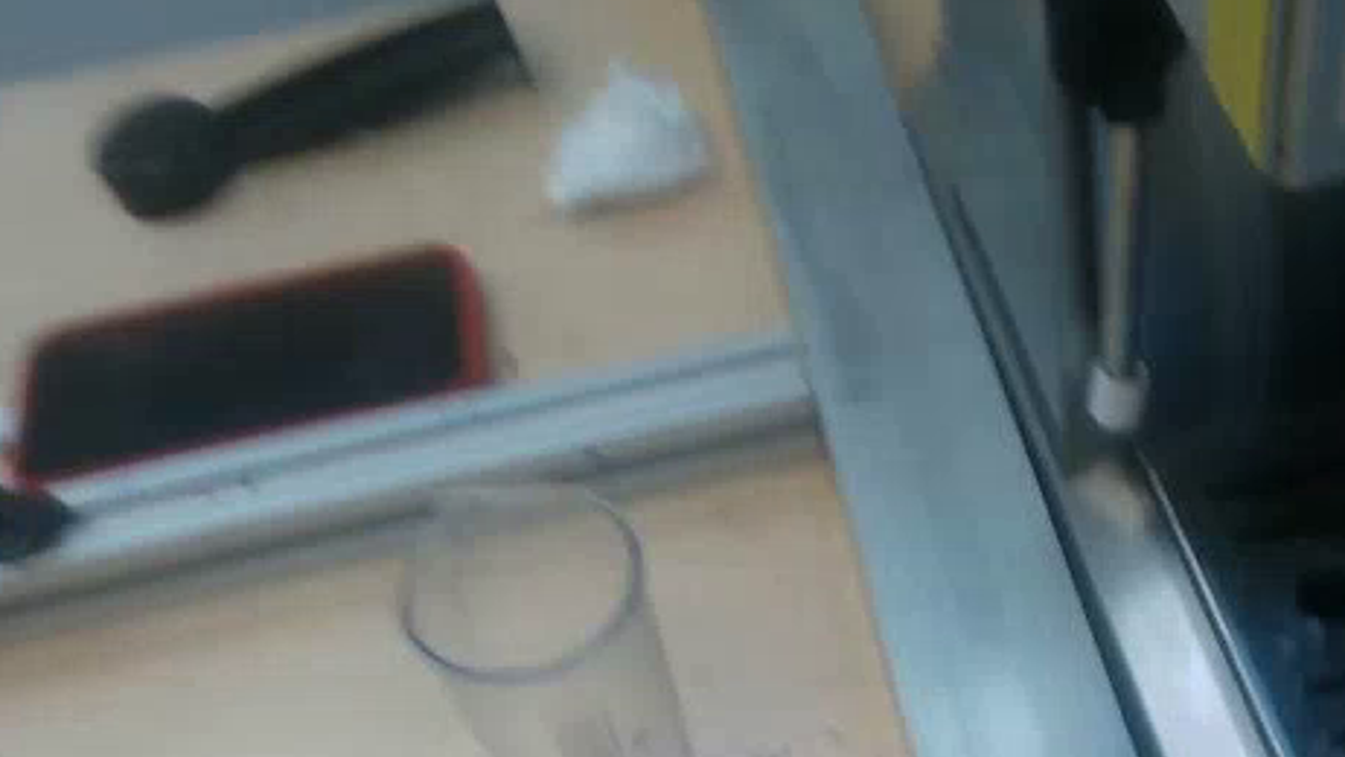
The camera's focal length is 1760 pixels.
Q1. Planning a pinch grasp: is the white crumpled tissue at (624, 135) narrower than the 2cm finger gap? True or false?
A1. False

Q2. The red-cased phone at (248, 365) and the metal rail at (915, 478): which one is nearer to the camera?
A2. The metal rail

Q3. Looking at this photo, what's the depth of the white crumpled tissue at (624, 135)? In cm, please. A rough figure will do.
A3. 61cm

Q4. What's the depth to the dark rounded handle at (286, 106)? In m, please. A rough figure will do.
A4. 0.62m

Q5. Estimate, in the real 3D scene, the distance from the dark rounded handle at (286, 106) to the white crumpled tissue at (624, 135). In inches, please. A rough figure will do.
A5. 5in

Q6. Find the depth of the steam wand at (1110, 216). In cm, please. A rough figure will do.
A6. 39cm

